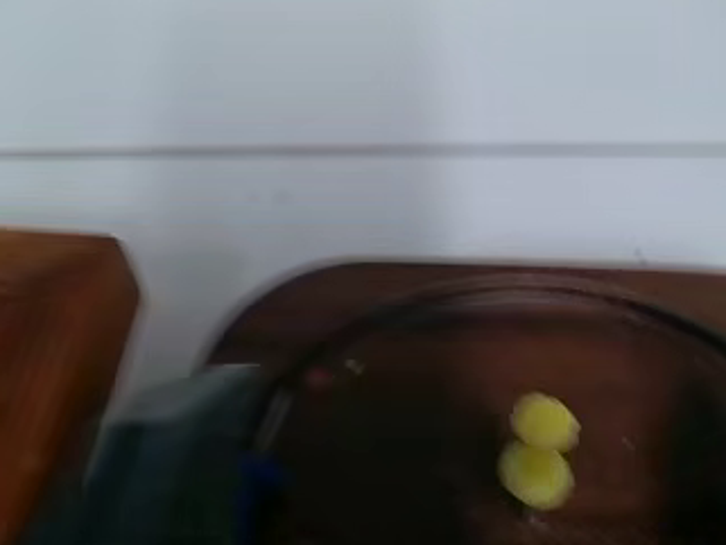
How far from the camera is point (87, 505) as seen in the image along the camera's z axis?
0.065 m

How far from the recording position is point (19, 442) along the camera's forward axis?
4.44 inches

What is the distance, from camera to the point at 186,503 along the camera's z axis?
66mm

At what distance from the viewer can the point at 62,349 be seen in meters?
0.120
